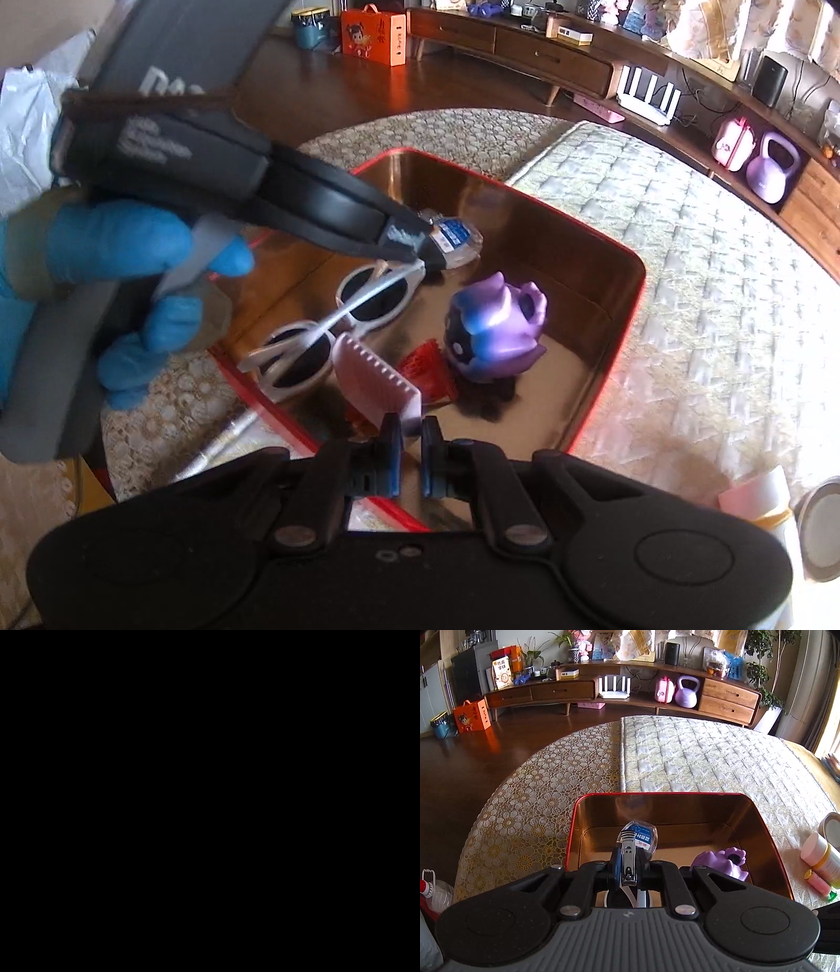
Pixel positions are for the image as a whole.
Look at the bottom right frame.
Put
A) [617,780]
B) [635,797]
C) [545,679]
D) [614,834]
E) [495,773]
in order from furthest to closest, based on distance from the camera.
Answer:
[545,679], [495,773], [617,780], [614,834], [635,797]

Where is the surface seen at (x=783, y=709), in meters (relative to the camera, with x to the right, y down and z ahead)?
(1.442, -0.882, 1.224)

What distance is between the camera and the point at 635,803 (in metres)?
0.187

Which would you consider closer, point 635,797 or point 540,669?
point 635,797

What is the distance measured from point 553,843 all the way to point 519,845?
43 millimetres

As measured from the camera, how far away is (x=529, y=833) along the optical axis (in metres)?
0.219

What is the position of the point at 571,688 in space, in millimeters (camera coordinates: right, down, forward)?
(-454, -936, 1335)

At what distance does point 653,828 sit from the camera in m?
0.200

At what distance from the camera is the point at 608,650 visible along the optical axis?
1.289 m

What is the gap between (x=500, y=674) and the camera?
1249 millimetres

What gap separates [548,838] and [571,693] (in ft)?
5.037

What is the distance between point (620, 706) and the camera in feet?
5.552

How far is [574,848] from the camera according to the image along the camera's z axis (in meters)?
0.154

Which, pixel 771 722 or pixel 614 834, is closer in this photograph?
pixel 614 834

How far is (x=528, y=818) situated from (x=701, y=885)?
0.226m

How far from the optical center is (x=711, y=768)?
1.037ft

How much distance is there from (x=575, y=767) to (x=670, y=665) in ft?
5.094

